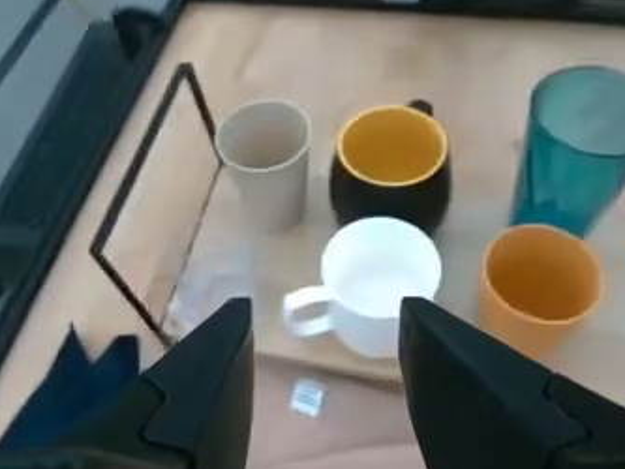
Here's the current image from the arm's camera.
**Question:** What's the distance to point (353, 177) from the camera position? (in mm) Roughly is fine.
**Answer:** 480

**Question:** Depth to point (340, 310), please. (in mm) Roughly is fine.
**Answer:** 449

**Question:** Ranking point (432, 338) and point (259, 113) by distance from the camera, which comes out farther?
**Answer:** point (259, 113)

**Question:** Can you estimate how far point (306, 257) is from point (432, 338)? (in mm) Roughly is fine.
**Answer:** 483

